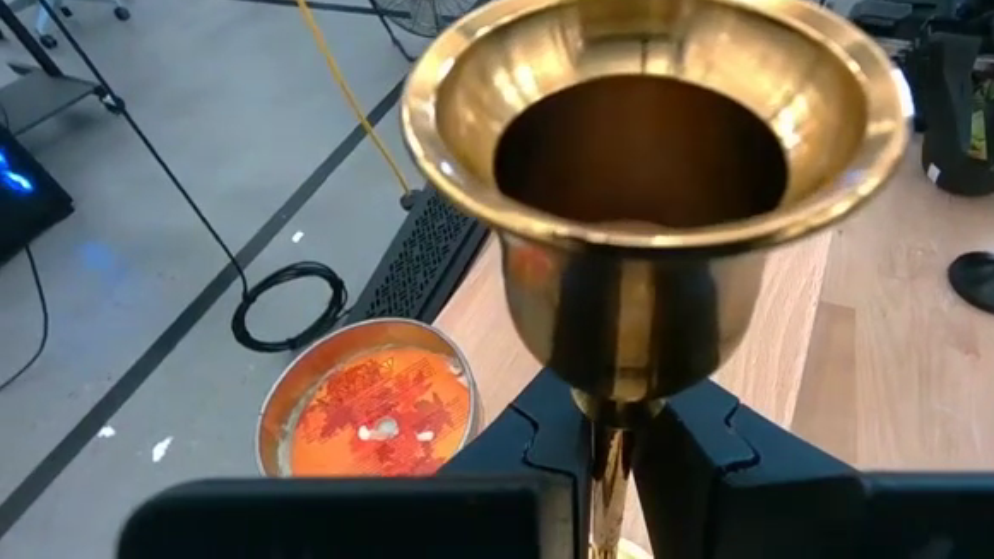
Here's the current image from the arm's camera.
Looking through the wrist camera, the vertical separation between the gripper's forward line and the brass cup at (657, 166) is 39 millimetres up.
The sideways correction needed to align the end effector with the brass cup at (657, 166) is 6 millimetres right.
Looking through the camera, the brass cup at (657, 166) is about 85 millimetres away.
